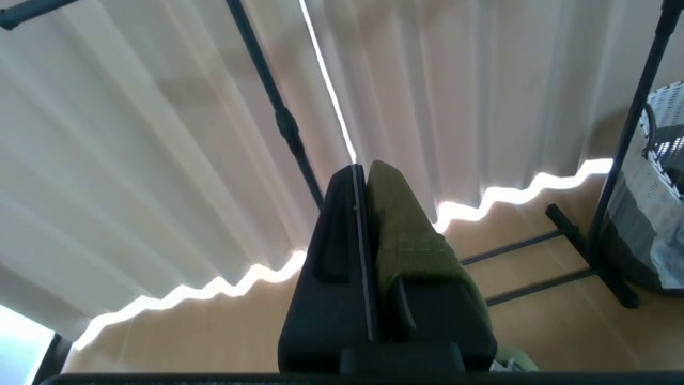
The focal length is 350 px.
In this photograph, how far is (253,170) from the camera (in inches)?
41.35

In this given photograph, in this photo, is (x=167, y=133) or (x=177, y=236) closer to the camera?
(x=167, y=133)

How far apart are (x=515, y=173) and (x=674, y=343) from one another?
0.622m

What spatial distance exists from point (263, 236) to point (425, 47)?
2.648 ft

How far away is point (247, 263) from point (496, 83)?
1.077m

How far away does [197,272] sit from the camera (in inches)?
52.40

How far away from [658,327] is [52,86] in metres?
1.646

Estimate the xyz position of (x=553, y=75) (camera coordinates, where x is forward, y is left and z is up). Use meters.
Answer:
(0.992, -0.621, 0.333)

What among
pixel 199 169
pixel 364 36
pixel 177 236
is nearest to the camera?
pixel 364 36

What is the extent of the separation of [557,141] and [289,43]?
95.0 cm

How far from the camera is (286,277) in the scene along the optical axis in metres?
1.363

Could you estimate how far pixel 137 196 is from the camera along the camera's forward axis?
103.3 centimetres

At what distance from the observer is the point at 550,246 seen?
3.770 feet

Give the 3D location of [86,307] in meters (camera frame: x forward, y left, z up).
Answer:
(1.418, 1.045, -0.486)

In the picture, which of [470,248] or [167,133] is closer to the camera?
[167,133]

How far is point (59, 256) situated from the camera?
119.8cm

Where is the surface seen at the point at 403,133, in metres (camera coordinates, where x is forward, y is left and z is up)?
(1.029, -0.194, 0.171)

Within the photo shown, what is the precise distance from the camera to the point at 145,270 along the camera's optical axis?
1.297 m

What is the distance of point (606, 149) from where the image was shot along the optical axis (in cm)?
122.3

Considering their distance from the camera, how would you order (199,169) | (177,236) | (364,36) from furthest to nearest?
(177,236) → (199,169) → (364,36)

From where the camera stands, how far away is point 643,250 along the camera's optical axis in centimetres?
87.1

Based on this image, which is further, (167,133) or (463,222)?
(463,222)

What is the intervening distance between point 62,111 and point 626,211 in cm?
145.0
